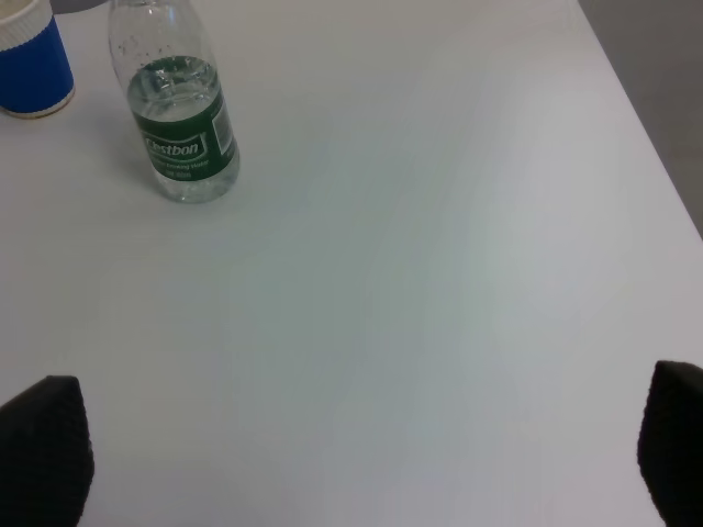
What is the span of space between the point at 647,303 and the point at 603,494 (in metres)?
0.13

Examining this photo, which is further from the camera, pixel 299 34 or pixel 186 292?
pixel 299 34

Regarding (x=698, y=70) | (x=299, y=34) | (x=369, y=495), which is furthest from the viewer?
(x=698, y=70)

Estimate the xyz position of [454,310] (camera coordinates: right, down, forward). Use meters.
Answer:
(0.065, 0.026, 0.409)

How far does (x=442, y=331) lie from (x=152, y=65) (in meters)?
0.23

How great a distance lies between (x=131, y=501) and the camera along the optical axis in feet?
1.14

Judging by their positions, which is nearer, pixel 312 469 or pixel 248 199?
pixel 312 469

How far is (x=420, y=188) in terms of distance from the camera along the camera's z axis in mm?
472

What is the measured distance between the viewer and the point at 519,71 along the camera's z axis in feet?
1.79

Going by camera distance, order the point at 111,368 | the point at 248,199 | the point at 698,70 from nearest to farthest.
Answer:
the point at 111,368 → the point at 248,199 → the point at 698,70

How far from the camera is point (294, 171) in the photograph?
486mm

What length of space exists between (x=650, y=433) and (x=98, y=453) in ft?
1.04

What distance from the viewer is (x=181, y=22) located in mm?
380

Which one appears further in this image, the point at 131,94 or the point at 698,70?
the point at 698,70

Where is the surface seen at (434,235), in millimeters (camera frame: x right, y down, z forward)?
(58, -22, 445)

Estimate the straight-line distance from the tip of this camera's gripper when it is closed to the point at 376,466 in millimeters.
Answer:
245

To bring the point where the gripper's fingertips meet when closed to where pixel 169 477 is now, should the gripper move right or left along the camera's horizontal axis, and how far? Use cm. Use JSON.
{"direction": "left", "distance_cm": 9.9}

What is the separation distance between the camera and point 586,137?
49.6 centimetres

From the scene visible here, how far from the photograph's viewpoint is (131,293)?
1.399ft

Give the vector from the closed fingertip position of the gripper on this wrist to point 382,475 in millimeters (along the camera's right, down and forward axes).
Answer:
(13, 79, 230)

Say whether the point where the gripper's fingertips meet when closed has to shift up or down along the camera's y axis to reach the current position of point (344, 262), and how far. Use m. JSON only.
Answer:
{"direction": "up", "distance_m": 0.034}

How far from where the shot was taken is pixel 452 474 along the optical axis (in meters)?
0.35

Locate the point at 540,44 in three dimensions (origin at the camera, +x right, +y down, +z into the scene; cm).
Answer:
(16.3, -18.9, 56.5)

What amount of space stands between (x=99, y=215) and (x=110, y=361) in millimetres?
121

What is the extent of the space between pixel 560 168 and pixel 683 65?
40.8cm

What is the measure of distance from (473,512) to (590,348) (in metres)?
0.12

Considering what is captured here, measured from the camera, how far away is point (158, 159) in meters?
0.44
